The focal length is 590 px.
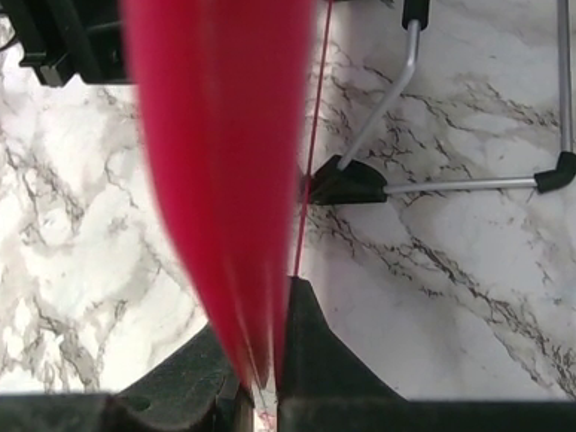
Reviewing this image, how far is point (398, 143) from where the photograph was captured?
1.111ft

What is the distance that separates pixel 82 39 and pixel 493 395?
9.13 inches

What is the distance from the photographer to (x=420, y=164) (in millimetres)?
328

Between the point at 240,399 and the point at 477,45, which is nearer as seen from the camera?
the point at 240,399

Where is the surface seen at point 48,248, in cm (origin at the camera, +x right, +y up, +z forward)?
(-17.5, -2.3, 42.9)

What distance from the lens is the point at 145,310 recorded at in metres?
0.37

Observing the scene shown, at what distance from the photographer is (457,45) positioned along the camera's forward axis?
13.64 inches

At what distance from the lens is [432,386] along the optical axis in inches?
11.06

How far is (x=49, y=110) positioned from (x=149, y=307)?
219 millimetres

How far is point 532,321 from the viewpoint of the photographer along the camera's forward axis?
0.27 m

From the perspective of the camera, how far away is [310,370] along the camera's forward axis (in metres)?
0.09

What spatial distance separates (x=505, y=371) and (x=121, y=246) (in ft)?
0.84

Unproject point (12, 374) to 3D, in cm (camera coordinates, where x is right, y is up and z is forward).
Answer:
(-18.7, -10.8, 39.7)

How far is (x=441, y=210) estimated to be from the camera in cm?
31.3

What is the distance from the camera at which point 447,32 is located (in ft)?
1.16

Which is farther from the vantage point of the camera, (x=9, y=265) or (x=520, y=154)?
(x=9, y=265)

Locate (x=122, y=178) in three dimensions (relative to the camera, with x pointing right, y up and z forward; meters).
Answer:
(-0.119, 0.027, 0.422)

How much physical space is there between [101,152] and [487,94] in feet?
0.91

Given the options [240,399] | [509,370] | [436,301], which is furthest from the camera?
[436,301]

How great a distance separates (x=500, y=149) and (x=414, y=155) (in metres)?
0.05

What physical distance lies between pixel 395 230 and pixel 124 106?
245 millimetres

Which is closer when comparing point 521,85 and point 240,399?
point 240,399

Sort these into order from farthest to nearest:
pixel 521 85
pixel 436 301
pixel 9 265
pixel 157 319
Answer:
pixel 9 265 → pixel 157 319 → pixel 521 85 → pixel 436 301
